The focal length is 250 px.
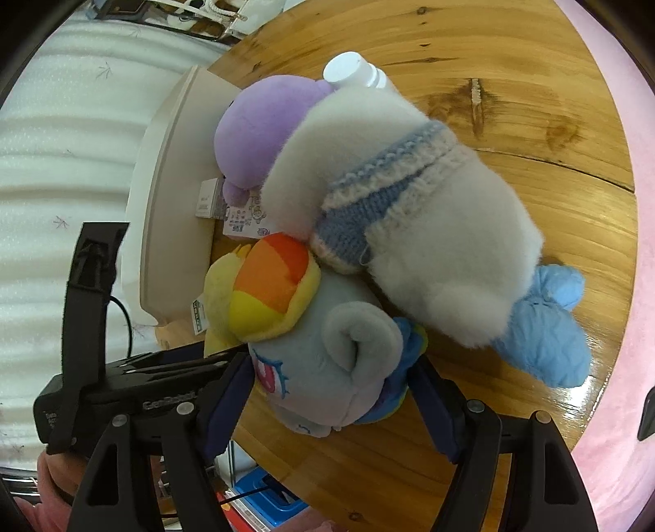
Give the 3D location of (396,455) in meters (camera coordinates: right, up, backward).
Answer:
(0.045, -0.117, -0.144)

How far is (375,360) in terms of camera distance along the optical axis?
85 mm

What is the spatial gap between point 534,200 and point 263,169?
0.158m

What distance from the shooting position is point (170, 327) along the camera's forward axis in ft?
1.274

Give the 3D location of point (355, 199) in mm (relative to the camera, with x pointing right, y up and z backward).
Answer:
(8, 29, -79)

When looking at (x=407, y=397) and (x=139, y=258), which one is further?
(x=139, y=258)

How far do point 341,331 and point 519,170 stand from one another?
0.125 meters

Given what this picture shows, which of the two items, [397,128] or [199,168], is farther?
[199,168]

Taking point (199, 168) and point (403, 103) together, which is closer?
point (403, 103)

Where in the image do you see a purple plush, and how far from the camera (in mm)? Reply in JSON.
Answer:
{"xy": [262, 134], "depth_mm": 126}

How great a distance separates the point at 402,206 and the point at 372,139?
0.024 metres

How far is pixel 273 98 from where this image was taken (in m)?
0.117

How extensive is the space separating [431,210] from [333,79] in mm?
93

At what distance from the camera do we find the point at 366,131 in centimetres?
6.9

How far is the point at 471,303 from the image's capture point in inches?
2.77

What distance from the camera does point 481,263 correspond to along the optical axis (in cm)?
6.7

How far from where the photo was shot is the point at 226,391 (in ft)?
0.275

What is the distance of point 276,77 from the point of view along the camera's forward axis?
0.395ft
